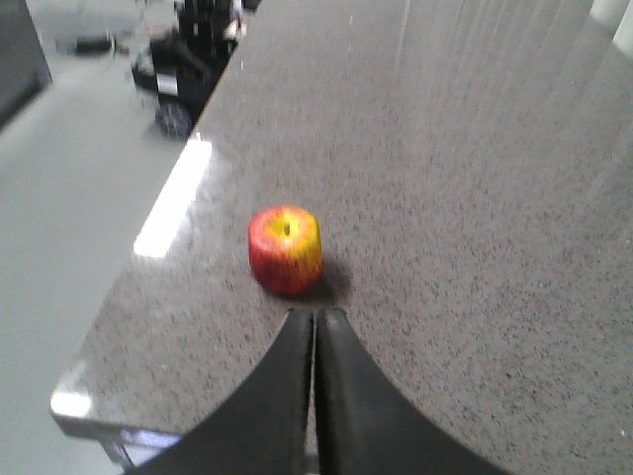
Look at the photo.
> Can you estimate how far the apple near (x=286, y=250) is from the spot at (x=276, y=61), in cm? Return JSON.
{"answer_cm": 47.9}
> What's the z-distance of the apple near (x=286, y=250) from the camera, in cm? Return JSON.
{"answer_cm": 40.1}
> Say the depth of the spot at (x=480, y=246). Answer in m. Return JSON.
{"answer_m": 0.502}
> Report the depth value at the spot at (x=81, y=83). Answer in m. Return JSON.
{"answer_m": 2.375}
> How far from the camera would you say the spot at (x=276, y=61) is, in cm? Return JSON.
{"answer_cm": 78.7}
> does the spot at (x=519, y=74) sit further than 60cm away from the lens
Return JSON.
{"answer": true}
